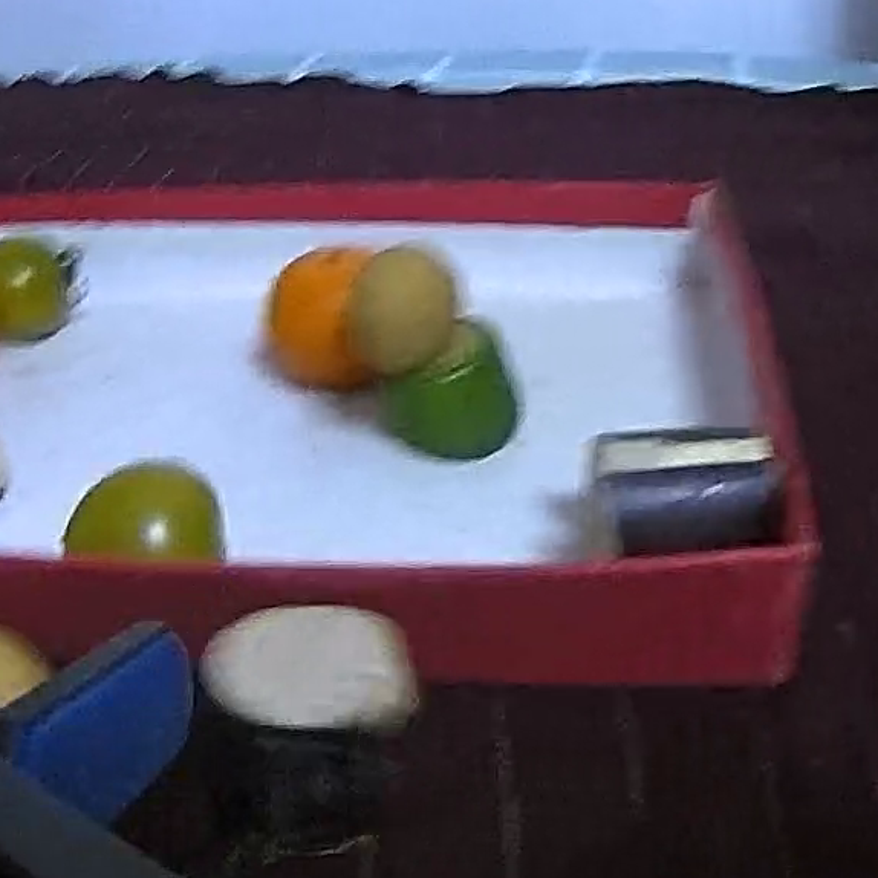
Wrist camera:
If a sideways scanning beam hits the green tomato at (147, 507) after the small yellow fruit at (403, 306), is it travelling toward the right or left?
left
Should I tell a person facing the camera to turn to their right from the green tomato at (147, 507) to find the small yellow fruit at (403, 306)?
no
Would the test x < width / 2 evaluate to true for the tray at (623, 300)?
no
